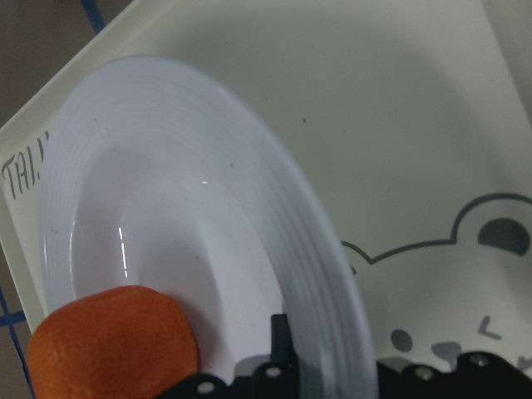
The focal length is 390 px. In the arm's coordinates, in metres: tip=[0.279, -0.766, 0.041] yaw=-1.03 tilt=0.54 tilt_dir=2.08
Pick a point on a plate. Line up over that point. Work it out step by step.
Plate: pixel (172, 194)
Spot straight below the gripper: (326, 312)
Error right in the picture ≈ -0.061 m
Error up in the picture ≈ 0.059 m
Picture right, in the arm's axes = (cos(yaw), sin(yaw)) = (cos(-1.03), sin(-1.03)) = (0.515, -0.857)
Picture up, in the arm's axes = (-sin(yaw), cos(yaw)) = (0.857, 0.515)
Move = error right × picture right + error up × picture up = -0.061 × (0.515, -0.857) + 0.059 × (0.857, 0.515) = (0.019, 0.083) m
Goal = tip + move = (0.279, -0.766) + (0.019, 0.083) = (0.298, -0.683) m
Distance to move = √(0.019² + 0.083²) = 0.085 m
Lined up before the move (within 0.02 m)? 0.085 ≥ 0.02, so no
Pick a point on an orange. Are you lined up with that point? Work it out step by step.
Orange: pixel (120, 342)
Spot straight below the gripper: (326, 312)
Error right in the picture ≈ -0.066 m
Error up in the picture ≈ -0.003 m
Picture right, in the arm's axes = (cos(yaw), sin(yaw)) = (cos(-1.03), sin(-1.03)) = (0.515, -0.857)
Picture up, in the arm's axes = (-sin(yaw), cos(yaw)) = (0.857, 0.515)
Move = error right × picture right + error up × picture up = -0.066 × (0.515, -0.857) + (-0.003) × (0.857, 0.515) = (-0.037, 0.055) m
Goal = tip + move = (0.279, -0.766) + (-0.037, 0.055) = (0.242, -0.711) m
Distance to move = √((-0.037)² + 0.055²) = 0.066 m
Lined up (within 0.02 m)? 0.066 ≥ 0.02, so no
